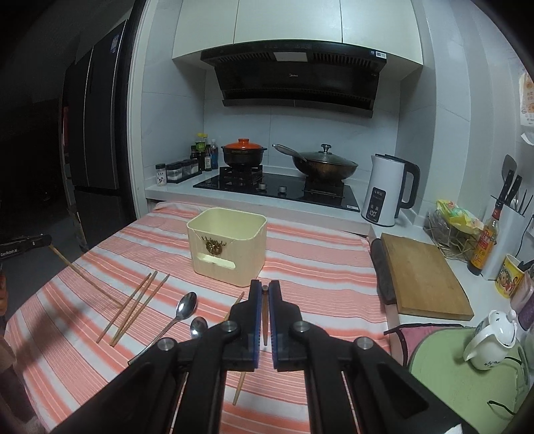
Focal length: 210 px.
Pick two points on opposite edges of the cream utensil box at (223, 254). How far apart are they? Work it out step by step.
Actual size: about 18.2 cm
Edge pixels: (219, 280), (231, 209)
Apparent size = sqrt((231 - 219)^2 + (280 - 209)^2) = 72 px
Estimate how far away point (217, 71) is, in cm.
89.7
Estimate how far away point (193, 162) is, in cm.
112.4
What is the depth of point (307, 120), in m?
1.097
